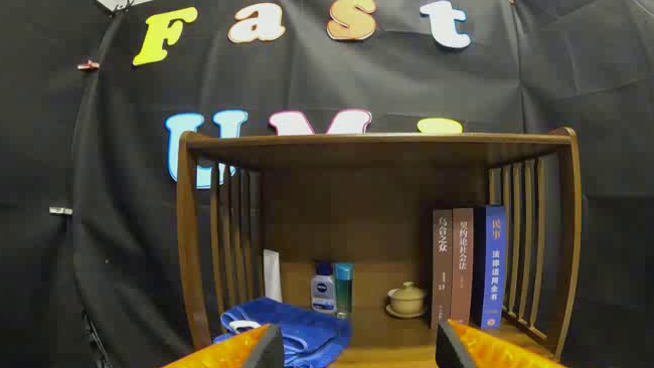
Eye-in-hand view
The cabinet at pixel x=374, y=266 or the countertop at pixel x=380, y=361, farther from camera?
cabinet
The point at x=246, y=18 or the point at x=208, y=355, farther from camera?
point at x=246, y=18
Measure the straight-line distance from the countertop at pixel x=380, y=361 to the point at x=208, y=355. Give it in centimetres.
42.2
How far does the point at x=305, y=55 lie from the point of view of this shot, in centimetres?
118.8
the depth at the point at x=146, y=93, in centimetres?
117.5
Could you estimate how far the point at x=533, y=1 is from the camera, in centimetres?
105.3
